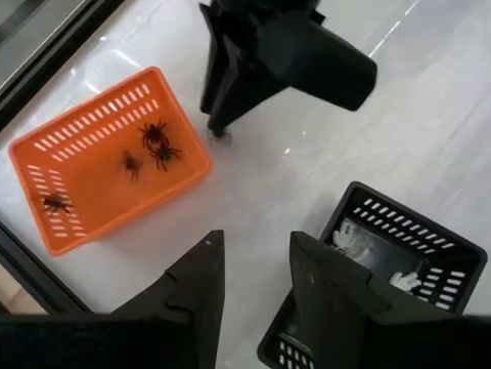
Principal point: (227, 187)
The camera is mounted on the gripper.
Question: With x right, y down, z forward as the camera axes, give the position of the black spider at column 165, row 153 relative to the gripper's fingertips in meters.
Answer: [-0.073, -0.053, 0.222]

